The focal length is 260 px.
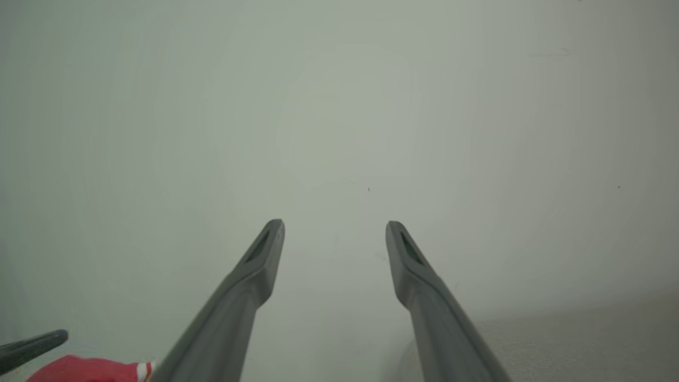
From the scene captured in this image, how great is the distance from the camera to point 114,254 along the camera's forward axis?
25.23 inches

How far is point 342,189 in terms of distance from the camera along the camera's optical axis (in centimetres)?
58.2

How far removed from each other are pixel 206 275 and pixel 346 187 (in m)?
0.404

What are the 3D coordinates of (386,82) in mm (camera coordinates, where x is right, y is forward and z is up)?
(99, 540, 269)

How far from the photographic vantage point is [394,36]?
0.525m

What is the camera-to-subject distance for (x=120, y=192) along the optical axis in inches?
24.23

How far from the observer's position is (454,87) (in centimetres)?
53.3

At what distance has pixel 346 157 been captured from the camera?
570 mm

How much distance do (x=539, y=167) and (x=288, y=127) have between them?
0.544m

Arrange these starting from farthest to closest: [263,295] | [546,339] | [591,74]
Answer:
1. [591,74]
2. [546,339]
3. [263,295]

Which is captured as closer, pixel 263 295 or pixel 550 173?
pixel 263 295

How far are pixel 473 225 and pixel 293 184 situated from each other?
41.1cm

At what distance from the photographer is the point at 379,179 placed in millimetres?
573

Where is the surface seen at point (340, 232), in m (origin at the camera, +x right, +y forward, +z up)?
(0.004, 0.598, -0.047)

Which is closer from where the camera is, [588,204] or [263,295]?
[263,295]

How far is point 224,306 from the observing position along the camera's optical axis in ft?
0.236

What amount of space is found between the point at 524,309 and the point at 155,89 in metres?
0.983

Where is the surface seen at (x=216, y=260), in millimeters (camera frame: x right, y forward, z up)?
(-294, 626, -118)

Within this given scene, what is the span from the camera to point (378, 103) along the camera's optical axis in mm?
548

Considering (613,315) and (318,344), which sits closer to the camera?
(613,315)

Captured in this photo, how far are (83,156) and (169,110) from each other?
0.841 ft

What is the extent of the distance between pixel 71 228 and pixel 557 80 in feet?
3.846

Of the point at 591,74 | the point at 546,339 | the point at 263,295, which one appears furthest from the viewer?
the point at 591,74
